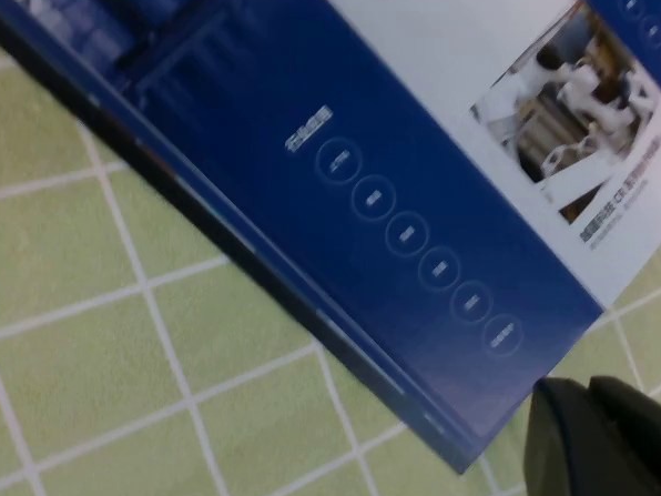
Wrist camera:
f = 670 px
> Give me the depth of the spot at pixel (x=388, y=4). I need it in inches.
Around 9.5 inches.
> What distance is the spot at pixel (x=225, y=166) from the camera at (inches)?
Around 8.6 inches.
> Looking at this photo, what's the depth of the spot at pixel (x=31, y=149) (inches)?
Around 8.2 inches.
